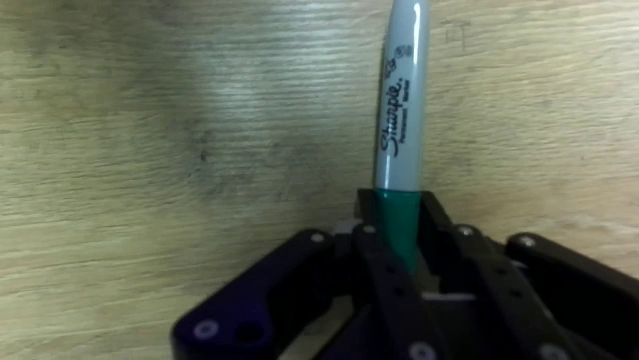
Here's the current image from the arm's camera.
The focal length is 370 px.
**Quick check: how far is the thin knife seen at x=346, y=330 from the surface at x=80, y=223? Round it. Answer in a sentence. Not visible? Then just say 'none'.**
none

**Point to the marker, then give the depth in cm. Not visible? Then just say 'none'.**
x=403, y=110, 16 cm

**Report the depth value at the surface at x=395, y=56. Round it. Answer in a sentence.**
Judging by eye, the surface at x=395, y=56 is 16 cm from the camera.

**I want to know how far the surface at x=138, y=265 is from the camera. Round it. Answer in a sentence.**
Judging by eye, the surface at x=138, y=265 is 19 cm from the camera.

